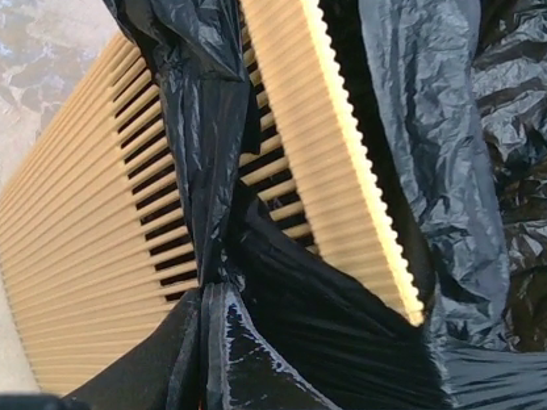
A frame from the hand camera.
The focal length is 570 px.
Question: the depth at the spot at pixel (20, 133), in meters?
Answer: The depth is 0.373 meters.

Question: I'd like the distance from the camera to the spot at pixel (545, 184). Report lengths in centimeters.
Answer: 29.0 centimeters, roughly.

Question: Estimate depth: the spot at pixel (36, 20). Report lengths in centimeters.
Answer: About 40.1 centimeters from the camera.

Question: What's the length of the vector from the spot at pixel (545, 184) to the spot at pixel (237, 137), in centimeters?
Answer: Just about 21.0 centimeters.

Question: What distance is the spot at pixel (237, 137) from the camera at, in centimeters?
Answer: Roughly 13.8 centimeters.

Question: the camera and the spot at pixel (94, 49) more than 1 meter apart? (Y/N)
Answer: N

